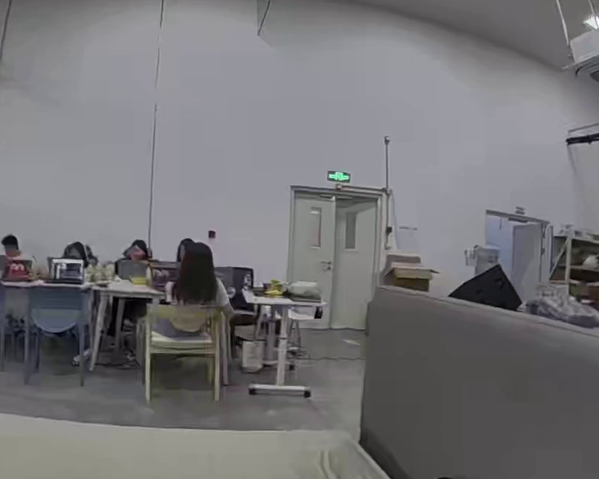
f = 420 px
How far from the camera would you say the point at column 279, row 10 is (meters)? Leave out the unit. 6.535
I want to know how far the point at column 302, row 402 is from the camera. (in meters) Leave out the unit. 3.124
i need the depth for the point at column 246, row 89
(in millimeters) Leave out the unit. 6326
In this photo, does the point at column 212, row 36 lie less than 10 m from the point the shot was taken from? Yep.
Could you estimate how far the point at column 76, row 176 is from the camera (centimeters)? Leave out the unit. 555.2
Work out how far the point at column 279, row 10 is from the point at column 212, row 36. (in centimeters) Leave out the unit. 126.6
